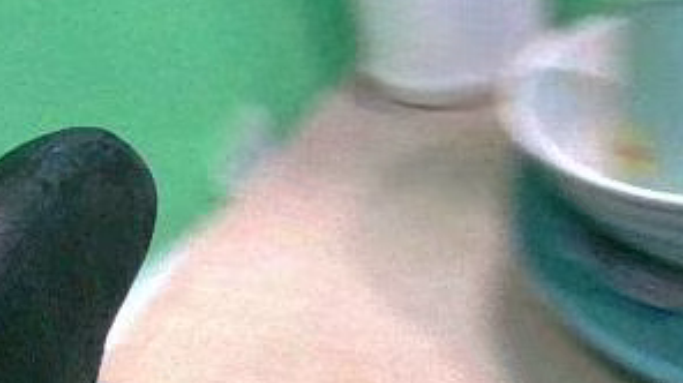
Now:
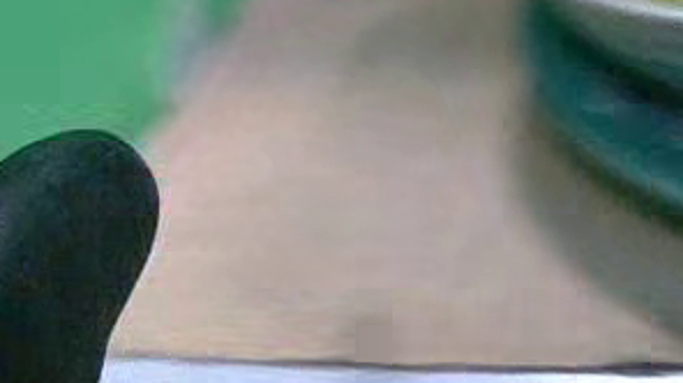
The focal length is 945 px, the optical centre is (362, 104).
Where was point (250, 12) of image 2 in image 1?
[312, 125]
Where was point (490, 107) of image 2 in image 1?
[488, 239]
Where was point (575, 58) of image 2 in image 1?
[554, 208]
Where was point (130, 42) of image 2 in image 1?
[198, 140]
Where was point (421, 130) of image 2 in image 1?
[425, 250]
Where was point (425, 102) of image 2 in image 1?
[436, 226]
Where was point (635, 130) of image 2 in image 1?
[589, 277]
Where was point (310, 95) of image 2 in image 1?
[343, 206]
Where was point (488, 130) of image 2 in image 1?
[481, 258]
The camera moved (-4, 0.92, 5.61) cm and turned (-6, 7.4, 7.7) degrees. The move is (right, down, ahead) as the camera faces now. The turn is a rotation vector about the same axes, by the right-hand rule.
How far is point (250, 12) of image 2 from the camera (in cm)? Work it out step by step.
In image 1: (312, 125)
Lens distortion: small
With the camera's turn undone = (312, 125) rotated by (6, -7.4, -7.7) degrees = (185, 41)
Parallax in x = 185 − 250 = -65 px
Pixels from centre = 185 − 362 = -177 px
Depth = (focal length × move right − pixels from centre × move ahead) ÷ parallax = (945 × (-4) − (-177) × 5.61) ÷ (-65) = (-3780 − (-992.97)) ÷ (-65) = -2787.03 ÷ (-65) = 42.9 cm
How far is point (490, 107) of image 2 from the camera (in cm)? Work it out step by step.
In image 1: (488, 239)
Lens distortion: small
With the camera's turn undone = (488, 239) rotated by (6, -7.4, -7.7) degrees = (375, 129)
Parallax in x = 375 − 490 = -115 px
Pixels from centre = 375 − 362 = 13 px
Depth = (focal length × move right − pixels from centre × move ahead) ÷ parallax = (945 × (-4) − 13 × 5.61) ÷ (-115) = (-3780 − 72.93) ÷ (-115) = -3852.93 ÷ (-115) = 33.5 cm
